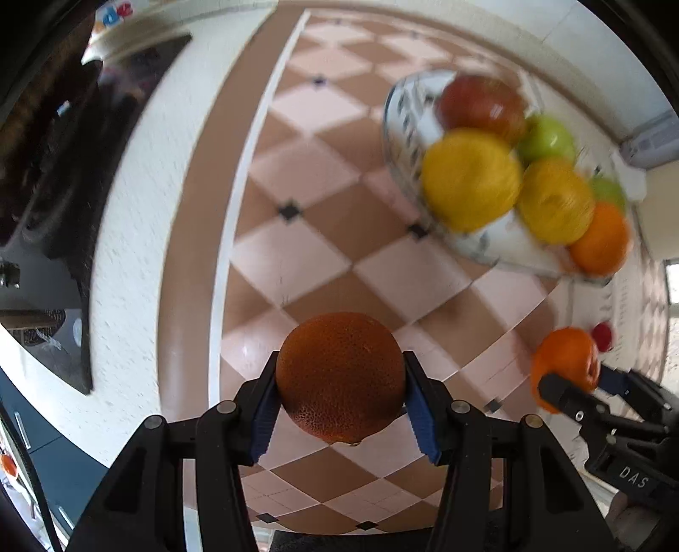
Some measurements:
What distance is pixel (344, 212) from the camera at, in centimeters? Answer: approx. 16.2 cm
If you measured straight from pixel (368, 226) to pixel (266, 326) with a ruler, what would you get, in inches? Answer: approx. 3.5 in
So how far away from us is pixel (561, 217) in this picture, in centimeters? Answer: approx. 11.6 cm
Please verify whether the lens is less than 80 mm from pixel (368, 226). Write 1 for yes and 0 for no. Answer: 0
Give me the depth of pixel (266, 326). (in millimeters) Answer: approx. 157 mm
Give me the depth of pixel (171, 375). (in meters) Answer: approx. 0.151 m
